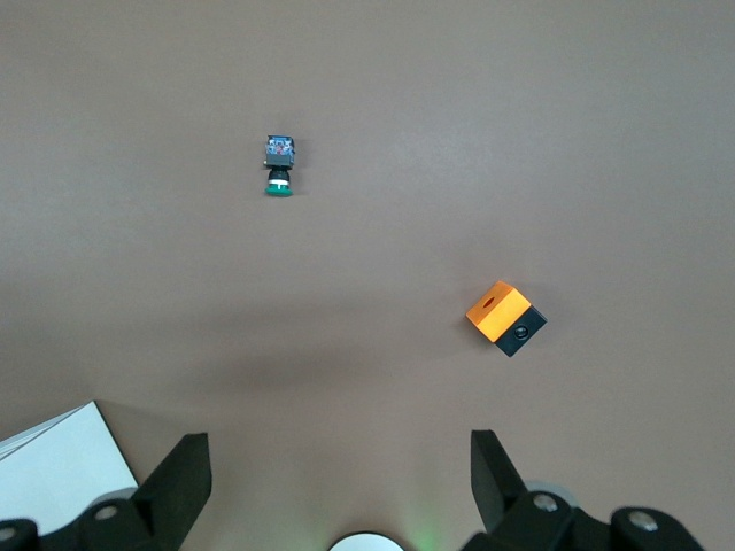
range to the surface at (200, 285) - 662mm
the surface at (566, 56) depth value - 609mm
the surface at (574, 53) distance from lens - 609mm
